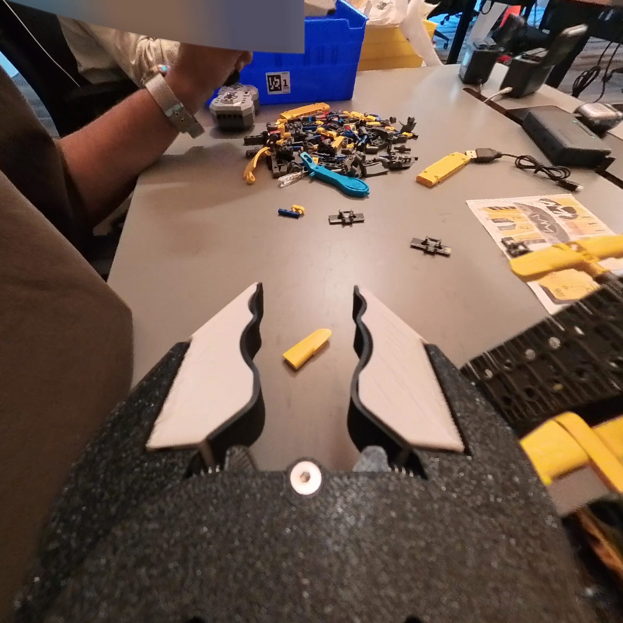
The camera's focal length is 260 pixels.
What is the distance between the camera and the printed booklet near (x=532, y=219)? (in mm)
284 millimetres
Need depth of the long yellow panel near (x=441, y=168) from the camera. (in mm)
331 millimetres
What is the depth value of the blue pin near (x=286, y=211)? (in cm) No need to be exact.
29 centimetres
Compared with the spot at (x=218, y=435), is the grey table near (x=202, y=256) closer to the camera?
No
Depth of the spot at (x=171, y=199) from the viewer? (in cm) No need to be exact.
31 centimetres
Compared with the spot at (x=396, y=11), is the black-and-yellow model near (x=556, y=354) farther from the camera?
No
